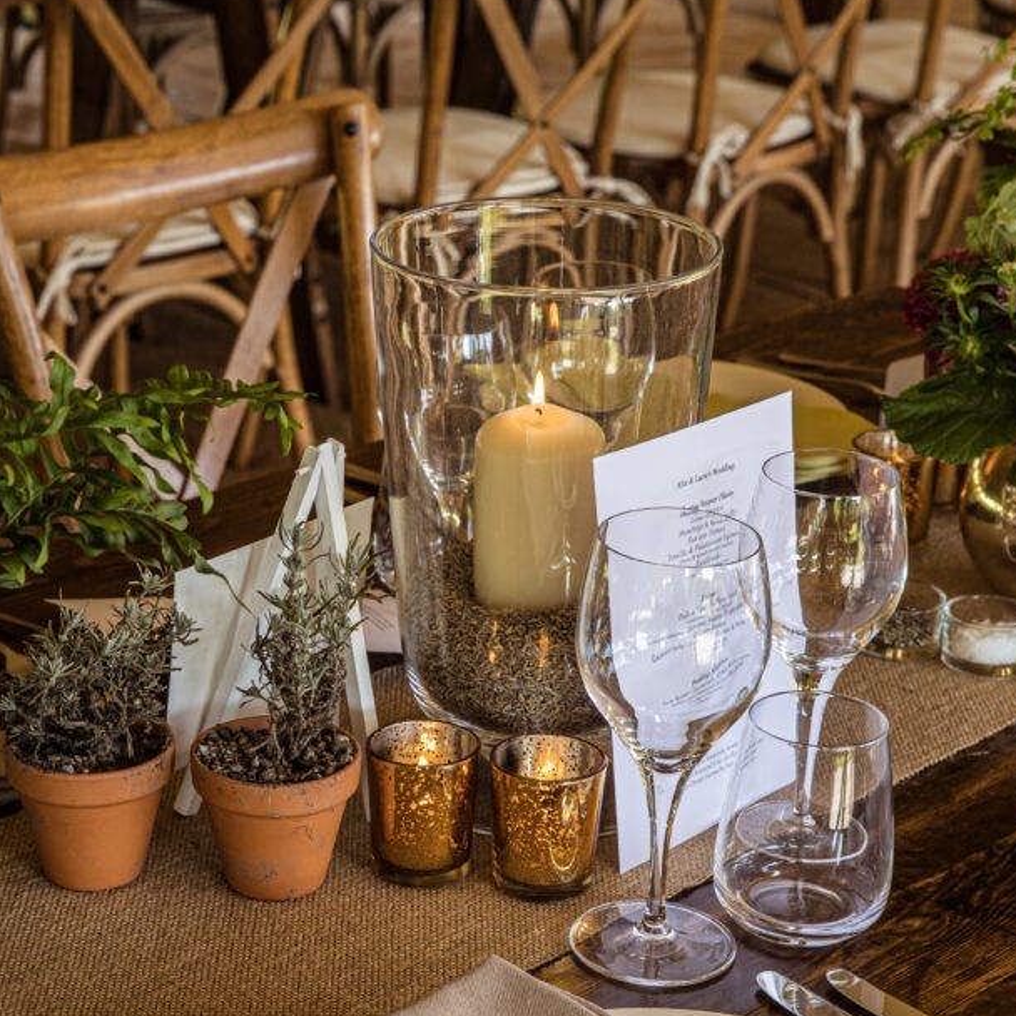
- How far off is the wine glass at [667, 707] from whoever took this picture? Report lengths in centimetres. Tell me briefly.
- That's 125 centimeters.
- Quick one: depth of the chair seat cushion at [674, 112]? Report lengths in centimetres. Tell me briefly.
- 364 centimeters.
